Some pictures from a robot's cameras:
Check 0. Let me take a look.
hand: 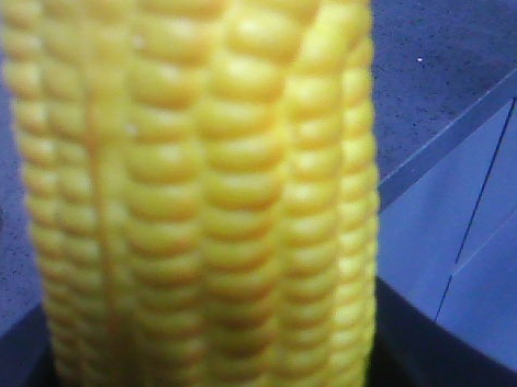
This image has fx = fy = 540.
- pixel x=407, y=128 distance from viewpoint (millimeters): 496
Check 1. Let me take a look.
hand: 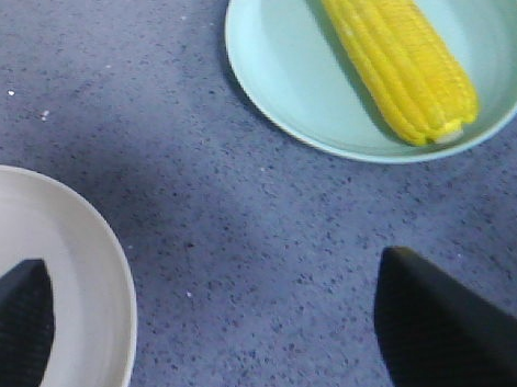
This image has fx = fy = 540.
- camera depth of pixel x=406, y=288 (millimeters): 106
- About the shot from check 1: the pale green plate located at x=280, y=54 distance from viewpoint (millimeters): 374
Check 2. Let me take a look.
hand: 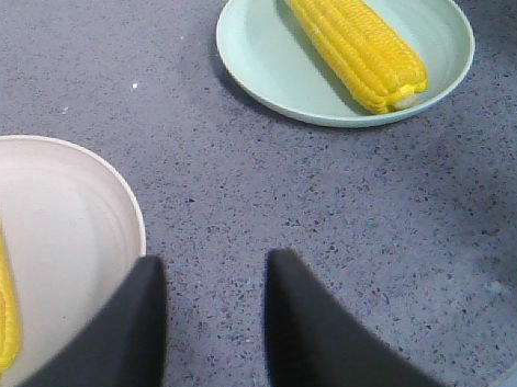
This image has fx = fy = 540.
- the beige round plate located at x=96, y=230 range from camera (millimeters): 349
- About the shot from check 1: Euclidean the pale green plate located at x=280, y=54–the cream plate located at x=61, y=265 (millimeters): 199
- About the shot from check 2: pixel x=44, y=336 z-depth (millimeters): 312
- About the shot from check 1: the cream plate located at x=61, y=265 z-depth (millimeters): 311
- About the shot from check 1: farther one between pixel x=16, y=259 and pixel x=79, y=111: pixel x=79, y=111
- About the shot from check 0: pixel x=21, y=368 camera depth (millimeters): 76
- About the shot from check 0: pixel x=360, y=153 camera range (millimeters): 77
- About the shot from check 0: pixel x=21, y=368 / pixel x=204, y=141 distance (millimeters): 42
